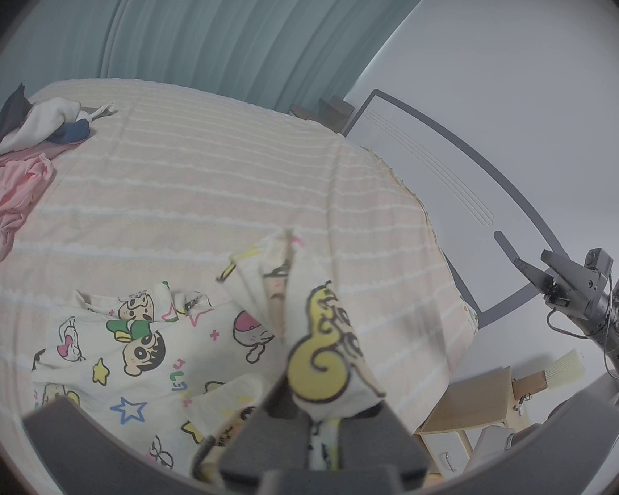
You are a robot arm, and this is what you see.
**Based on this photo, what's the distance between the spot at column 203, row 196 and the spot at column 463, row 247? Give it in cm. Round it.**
The spot at column 203, row 196 and the spot at column 463, row 247 sit about 93 cm from each other.

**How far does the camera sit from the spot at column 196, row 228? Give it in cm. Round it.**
The depth of the spot at column 196, row 228 is 28 cm.

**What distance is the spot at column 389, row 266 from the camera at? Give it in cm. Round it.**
The spot at column 389, row 266 lies at roughly 45 cm from the camera.

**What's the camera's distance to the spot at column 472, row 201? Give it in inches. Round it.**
The distance from the camera to the spot at column 472, row 201 is 24 in.

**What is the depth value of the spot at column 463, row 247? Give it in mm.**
The estimated depth of the spot at column 463, row 247 from the camera is 660 mm.

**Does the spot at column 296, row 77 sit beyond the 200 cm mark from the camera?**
No

